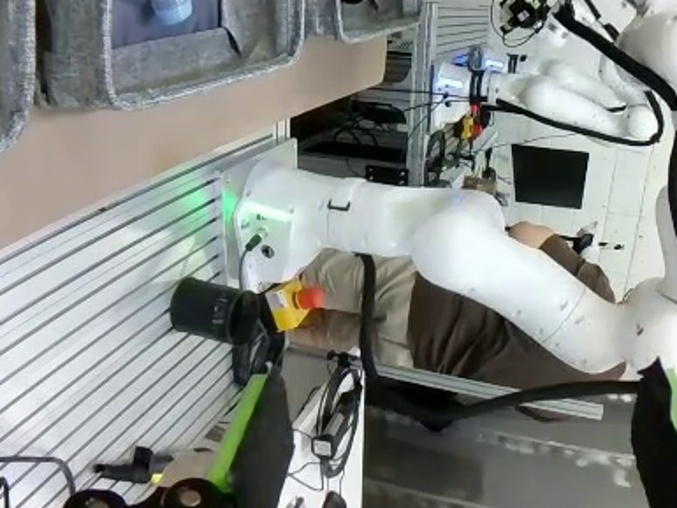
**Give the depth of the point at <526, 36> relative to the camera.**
1919 mm

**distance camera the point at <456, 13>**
2184 mm

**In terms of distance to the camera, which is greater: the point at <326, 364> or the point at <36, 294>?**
the point at <326, 364>

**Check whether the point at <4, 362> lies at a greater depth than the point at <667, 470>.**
yes

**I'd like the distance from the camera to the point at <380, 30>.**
791 mm

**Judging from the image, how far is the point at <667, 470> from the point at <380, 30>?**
761 mm

